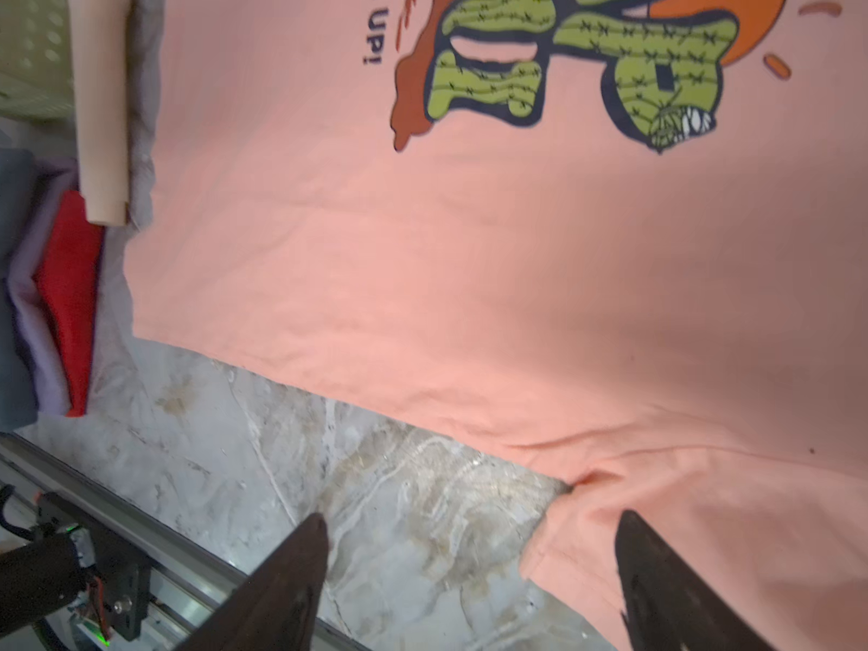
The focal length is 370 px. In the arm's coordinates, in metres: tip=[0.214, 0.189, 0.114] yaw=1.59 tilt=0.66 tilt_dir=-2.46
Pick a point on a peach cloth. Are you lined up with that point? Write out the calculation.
Peach cloth: pixel (706, 329)
Where the gripper would land, going straight down: (552, 436)
Gap right in the image ≈ 0.066 m
Gap up in the image ≈ 0.050 m
Image right, in the arm's axes = (cos(yaw), sin(yaw)) = (cos(1.59), sin(1.59)) = (-0.019, 1.000)
Image up, in the arm's axes = (-sin(yaw), cos(yaw)) = (-1.000, -0.019)
Move = gap right × image right + gap up × image up = 0.066 × (-0.019, 1.000) + 0.050 × (-1.000, -0.019) = (-0.051, 0.065) m
New position = tip + move = (0.214, 0.189) + (-0.051, 0.065) = (0.163, 0.254) m
Distance to move = √((-0.051)² + 0.065²) = 0.083 m
Lined up (within 0.02 m)? 0.083 ≥ 0.02, so no
